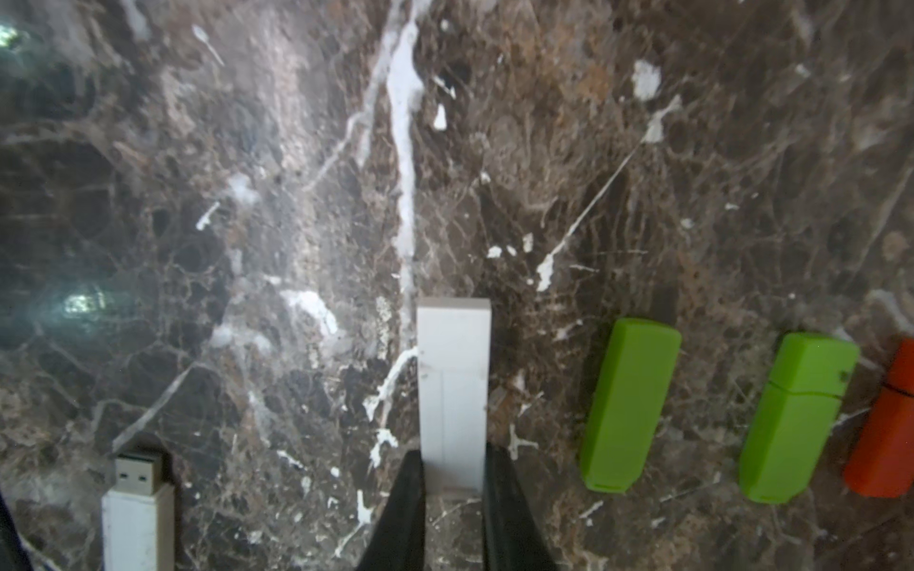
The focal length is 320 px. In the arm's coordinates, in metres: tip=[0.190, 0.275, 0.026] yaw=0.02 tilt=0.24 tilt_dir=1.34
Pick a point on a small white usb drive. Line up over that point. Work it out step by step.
Small white usb drive: at (138, 504)
Where the gripper would land: (458, 466)
Offset right in the picture ≈ -0.108 m
Offset up in the picture ≈ -0.022 m
Picture right, in the arm's axes = (cos(yaw), sin(yaw)) = (cos(0.02), sin(0.02)) = (1.000, 0.020)
Picture up, in the arm's axes = (-sin(yaw), cos(yaw)) = (-0.020, 1.000)
Move = offset right × picture right + offset up × picture up = -0.108 × (1.000, 0.020) + (-0.022) × (-0.020, 1.000) = (-0.108, -0.024) m
Goal = tip + move = (0.190, 0.275) + (-0.108, -0.024) = (0.082, 0.251) m
Length of the move = √((-0.108)² + (-0.024)²) = 0.111 m
Lined up before the move (within 0.02 m)? 0.111 ≥ 0.02, so no
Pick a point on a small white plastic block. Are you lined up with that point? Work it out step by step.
Small white plastic block: at (455, 322)
Where the gripper would land: (458, 466)
Offset right in the picture ≈ -0.002 m
Offset up in the picture ≈ 0.045 m
Picture right, in the arm's axes = (cos(yaw), sin(yaw)) = (cos(0.02), sin(0.02)) = (1.000, 0.020)
Picture up, in the arm's axes = (-sin(yaw), cos(yaw)) = (-0.020, 1.000)
Move = offset right × picture right + offset up × picture up = -0.002 × (1.000, 0.020) + 0.045 × (-0.020, 1.000) = (-0.003, 0.045) m
Goal = tip + move = (0.190, 0.275) + (-0.003, 0.045) = (0.187, 0.320) m
Length of the move = √((-0.003)² + 0.045²) = 0.045 m
Lined up (within 0.02 m)? 0.045 ≥ 0.02, so no
